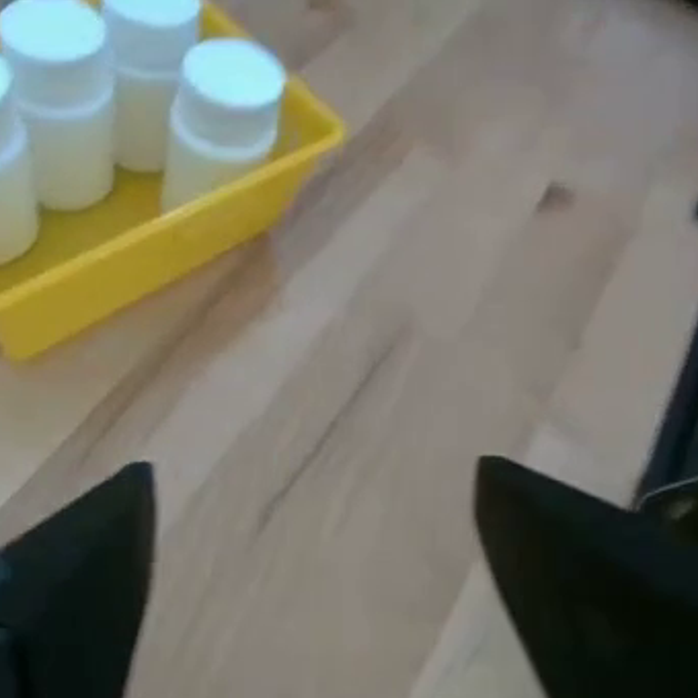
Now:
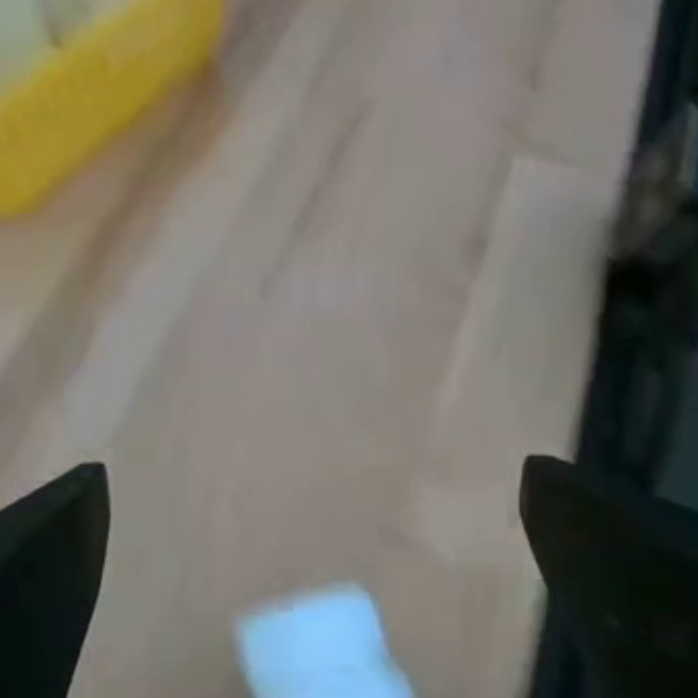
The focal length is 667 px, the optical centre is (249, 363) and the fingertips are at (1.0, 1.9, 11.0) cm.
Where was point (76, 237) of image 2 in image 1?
[88, 396]
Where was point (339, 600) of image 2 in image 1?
out of view
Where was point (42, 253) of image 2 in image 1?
[45, 407]
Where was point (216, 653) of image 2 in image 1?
out of view
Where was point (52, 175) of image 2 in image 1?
[79, 326]
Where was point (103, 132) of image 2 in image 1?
[145, 290]
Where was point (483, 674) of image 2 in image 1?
out of view
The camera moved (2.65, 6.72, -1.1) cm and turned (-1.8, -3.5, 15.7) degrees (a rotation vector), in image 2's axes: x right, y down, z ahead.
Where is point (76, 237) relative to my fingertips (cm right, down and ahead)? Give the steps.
In image 1: (88, 396)
Lens distortion: small
Corrected for the turn = (88, 396) rotated by (1.8, 3.5, -15.7) degrees = (142, 411)
Disparity in y = 411 - 237 = 174 px
Pixels from centre = 411 - 363 = 48 px
Depth = (focal length * move down - pixels from centre * move ahead) / disparity = (667 * 6.72 - 48 * (-1.1)) / 174 = (4482.24 - (-52.8)) / 174 = 4535.04 / 174 = 26.1 cm
Right of the camera = (x - centre x) * depth / focal length = (76 - 249) * 26.1 / 667 = -6.8 cm
Down from the camera = (y - centre y) * depth / focal length = (237 - 363) * 26.1 / 667 = -4.9 cm
From the fingertips = (right, down, depth) - fingertips = (-6.8, -4.9, 26.1) - (1.0, 1.9, 11.0) = (-7.8, -6.8, 15.1) cm
Is that point where the fingertips would close? no
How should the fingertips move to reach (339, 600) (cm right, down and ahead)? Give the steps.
In image 1: out of view, so can't triangulate
Depth ≈ 15.9 cm
Right of the camera = (x - centre x) * depth / focal length = (339 - 249) * 15.9 / 667 = 2.1 cm
Down from the camera = (y - centre y) * depth / focal length = (600 - 363) * 15.9 / 667 = 5.6 cm
From the fingertips = (right, down, depth) - fingertips = (2.1, 5.6, 15.9) - (1.0, 1.9, 11.0) = (1.1, 3.7, 4.9) cm
Is that point where the fingertips would close? no
